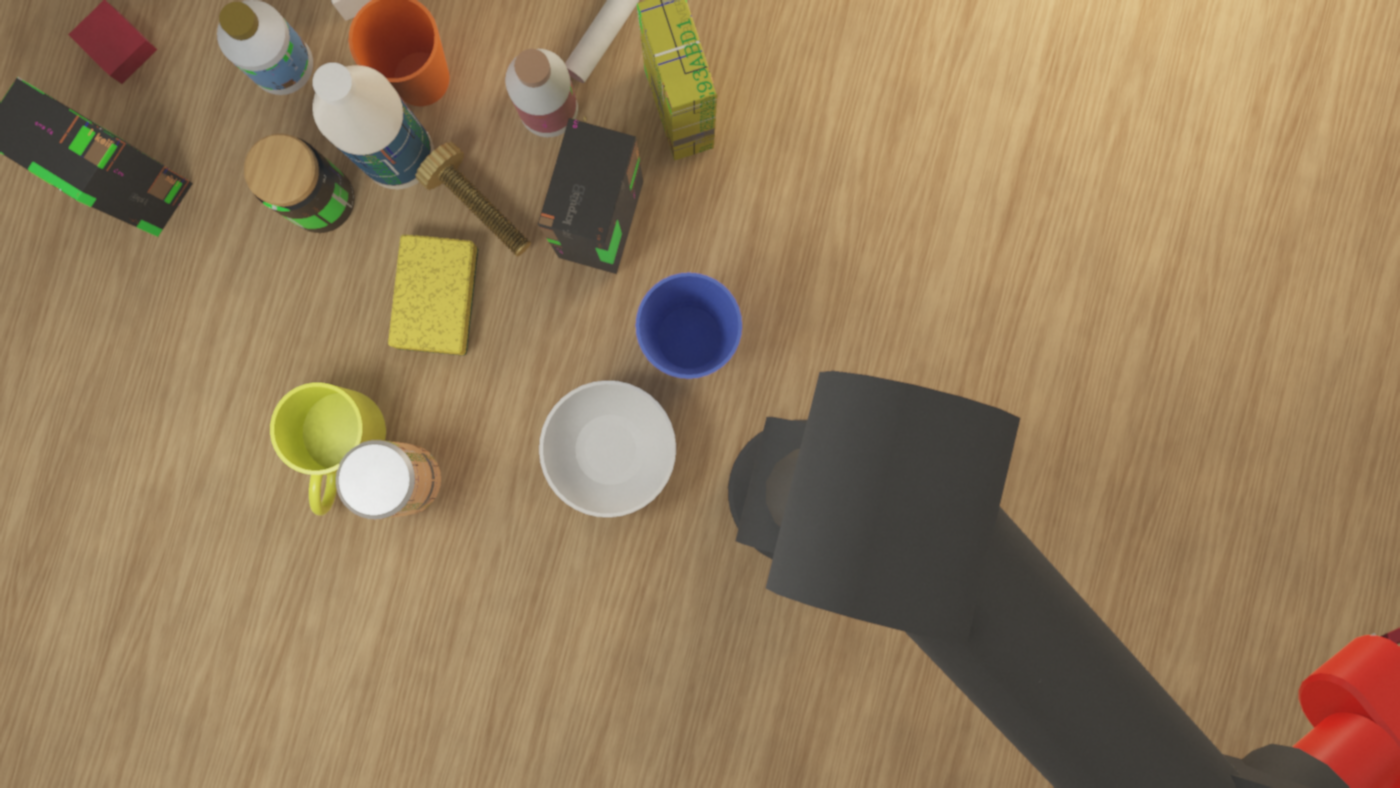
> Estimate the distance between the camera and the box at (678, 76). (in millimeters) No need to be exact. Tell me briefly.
Roughly 1056 mm.
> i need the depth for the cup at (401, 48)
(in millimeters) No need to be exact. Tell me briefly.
1213 mm from the camera.
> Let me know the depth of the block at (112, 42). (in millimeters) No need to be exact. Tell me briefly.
Depth: 1206 mm.
